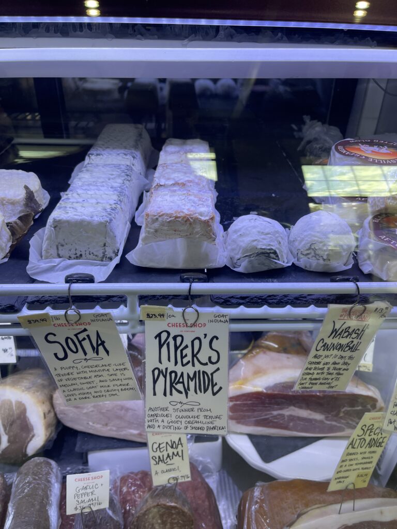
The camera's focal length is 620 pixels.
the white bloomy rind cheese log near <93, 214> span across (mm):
84
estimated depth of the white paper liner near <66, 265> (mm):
707
